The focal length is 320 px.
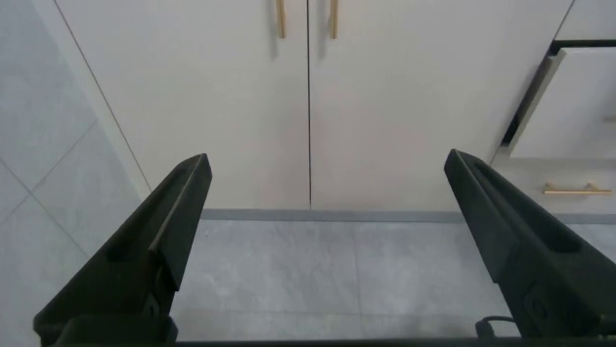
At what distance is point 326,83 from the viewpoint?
0.550 m

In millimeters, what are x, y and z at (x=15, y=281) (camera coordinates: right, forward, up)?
(-416, 442, -154)

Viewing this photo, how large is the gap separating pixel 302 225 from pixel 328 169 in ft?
0.849

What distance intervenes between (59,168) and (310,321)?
574 millimetres

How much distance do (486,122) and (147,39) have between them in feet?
2.006

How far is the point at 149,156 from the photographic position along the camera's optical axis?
2.195ft

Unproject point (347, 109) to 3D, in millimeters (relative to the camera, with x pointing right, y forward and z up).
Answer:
(72, 588, 117)

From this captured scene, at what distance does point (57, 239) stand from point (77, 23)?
344 mm

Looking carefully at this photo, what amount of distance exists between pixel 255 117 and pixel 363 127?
206 millimetres

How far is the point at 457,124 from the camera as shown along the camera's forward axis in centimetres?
61.1

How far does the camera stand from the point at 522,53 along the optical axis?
507 mm

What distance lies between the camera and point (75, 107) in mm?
542

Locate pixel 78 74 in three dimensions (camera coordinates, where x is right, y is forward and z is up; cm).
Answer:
(-39.0, 53.4, 16.8)

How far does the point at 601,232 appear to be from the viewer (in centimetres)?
87.3

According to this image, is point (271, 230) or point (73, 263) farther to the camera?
point (271, 230)

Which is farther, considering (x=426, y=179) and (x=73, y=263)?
(x=426, y=179)

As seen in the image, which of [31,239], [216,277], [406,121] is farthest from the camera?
[216,277]

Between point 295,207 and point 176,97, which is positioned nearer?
point 176,97

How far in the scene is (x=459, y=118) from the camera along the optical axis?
599mm

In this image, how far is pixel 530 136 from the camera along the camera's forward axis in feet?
2.028

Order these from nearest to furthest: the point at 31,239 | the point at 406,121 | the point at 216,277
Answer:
the point at 31,239 < the point at 406,121 < the point at 216,277

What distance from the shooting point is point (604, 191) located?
2.454 feet

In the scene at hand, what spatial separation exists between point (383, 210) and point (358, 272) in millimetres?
168
